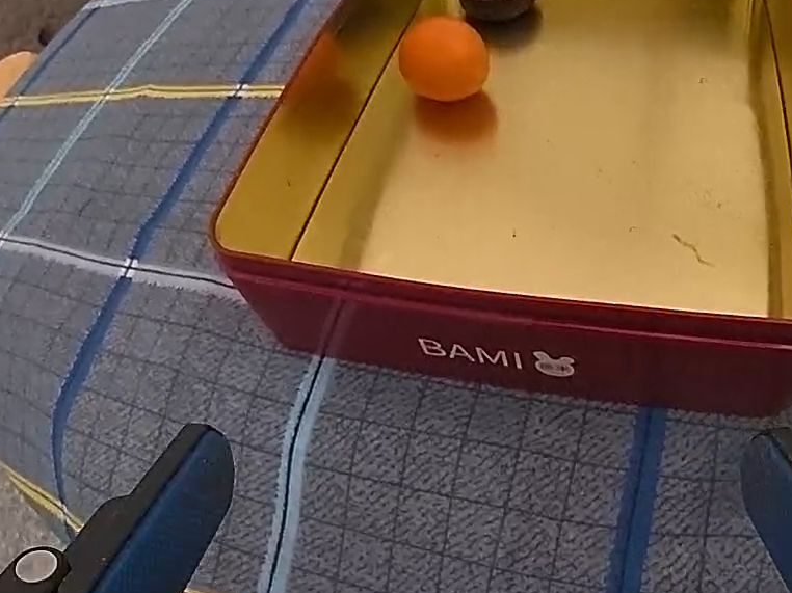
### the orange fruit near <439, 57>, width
3.6 centimetres.

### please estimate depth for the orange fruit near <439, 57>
24.2 centimetres.

